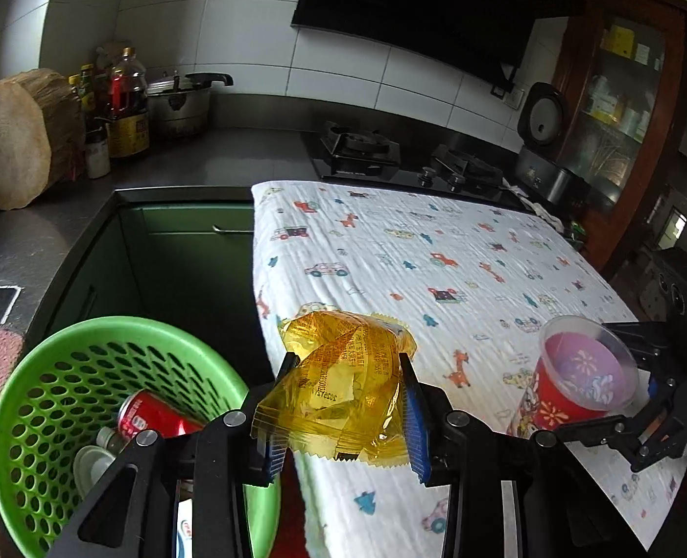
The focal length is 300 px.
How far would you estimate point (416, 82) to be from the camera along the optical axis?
36.91 inches

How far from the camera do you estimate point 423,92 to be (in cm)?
96.7

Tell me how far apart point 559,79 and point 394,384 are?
5.413 feet

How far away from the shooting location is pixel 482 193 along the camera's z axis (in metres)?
0.840

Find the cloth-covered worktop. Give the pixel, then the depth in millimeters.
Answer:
[442,271], 413 millimeters

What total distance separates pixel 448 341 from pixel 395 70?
1.011 meters

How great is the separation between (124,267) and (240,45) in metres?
0.764

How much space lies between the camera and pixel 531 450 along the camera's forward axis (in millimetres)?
62

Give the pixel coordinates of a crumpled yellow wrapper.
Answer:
[344,383]

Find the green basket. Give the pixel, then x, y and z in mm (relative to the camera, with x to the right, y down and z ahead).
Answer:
(98, 383), at (-262, 110, 228)

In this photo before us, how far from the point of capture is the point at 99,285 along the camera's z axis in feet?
1.342

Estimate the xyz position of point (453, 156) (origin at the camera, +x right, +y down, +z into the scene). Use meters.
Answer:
(0.370, -0.417, 0.918)

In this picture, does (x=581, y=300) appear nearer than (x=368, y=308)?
No

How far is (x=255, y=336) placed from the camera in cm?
81.3

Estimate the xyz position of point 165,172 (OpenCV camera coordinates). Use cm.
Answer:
(-38.1, -22.9, 53.6)

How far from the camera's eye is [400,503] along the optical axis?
0.172m

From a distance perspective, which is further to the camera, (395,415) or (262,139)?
(262,139)

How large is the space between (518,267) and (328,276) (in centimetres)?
35.9

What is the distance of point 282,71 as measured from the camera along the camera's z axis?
0.819 meters

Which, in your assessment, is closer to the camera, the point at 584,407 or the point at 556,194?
the point at 584,407
